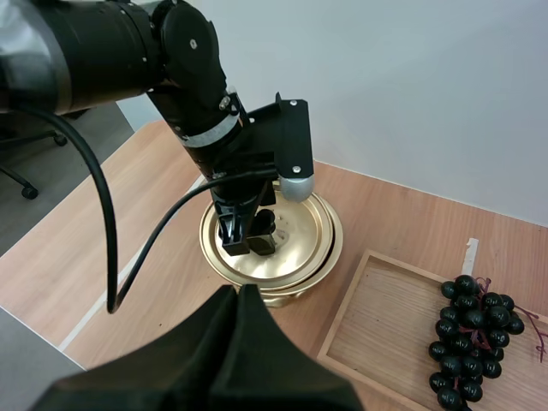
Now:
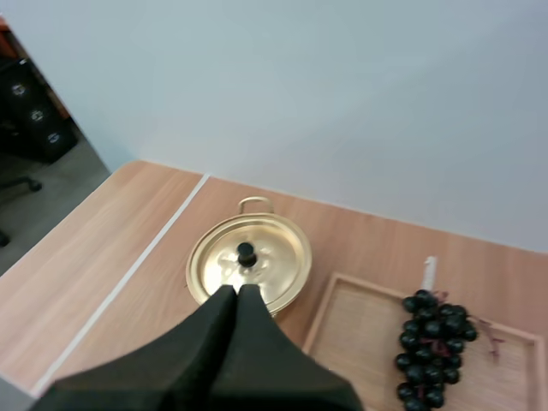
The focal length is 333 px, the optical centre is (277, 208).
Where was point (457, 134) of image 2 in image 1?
[526, 103]
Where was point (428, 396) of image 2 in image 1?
[464, 388]
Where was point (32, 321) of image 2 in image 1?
[58, 279]
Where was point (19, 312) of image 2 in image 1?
[45, 268]
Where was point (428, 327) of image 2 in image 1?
[468, 316]
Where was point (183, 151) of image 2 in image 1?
hidden
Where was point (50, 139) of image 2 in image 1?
hidden
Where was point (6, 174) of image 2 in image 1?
[33, 127]
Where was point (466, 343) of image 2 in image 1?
[510, 336]
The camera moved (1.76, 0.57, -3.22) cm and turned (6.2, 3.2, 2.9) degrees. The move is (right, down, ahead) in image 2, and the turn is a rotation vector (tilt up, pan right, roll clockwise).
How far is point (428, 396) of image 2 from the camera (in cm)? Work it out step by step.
Same point in image 1: (464, 388)
Lens distortion: small
Without the rotation = (464, 388) rotated by (-6.2, -3.2, -2.9) degrees = (461, 421)
Disparity in x = 461 − 428 = 33 px
Pixels from centre = 461 − 277 = 184 px
Depth = (focal length × move right − pixels from centre × move ahead) ÷ disparity = (333 × 1.76 − 184 × (-3.22)) ÷ 33 = (586.08 − (-592.48)) ÷ 33 = 1178.56 ÷ 33 = 35.7 cm
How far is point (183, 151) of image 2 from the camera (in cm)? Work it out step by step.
Same point in image 1: hidden, so can't triangulate
Depth by eye ≈ 67.1 cm
